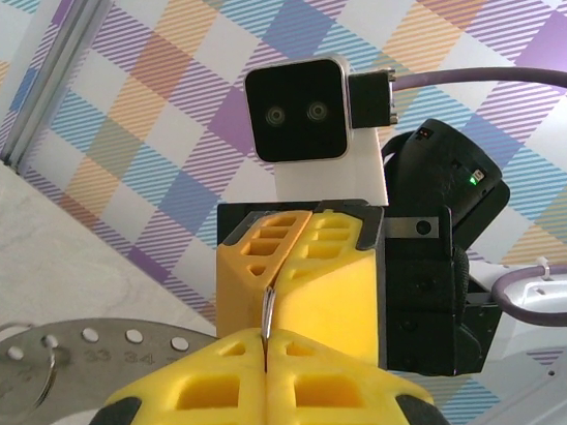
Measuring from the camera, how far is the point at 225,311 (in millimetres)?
118

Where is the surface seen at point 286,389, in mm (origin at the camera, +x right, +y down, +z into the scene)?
(0, 28, 66)

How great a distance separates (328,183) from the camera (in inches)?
7.22

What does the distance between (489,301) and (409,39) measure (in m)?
0.49

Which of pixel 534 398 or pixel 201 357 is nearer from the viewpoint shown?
pixel 201 357

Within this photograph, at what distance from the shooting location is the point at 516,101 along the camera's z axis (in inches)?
24.88

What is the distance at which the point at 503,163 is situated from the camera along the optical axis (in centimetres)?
65.0

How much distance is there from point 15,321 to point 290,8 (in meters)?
0.59

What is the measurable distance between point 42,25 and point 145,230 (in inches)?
15.43

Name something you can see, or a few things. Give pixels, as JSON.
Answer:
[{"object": "keyring", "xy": [52, 372]}]

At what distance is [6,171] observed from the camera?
676 mm

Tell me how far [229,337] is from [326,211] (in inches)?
3.14

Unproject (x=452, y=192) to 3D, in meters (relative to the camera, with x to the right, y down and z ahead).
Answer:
(0.093, -0.011, 0.229)

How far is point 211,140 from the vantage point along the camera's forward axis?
712 mm

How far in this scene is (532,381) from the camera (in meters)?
0.40

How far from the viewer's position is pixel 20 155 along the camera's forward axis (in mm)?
743

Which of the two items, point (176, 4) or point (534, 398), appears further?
point (176, 4)

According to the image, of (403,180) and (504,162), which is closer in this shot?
(403,180)
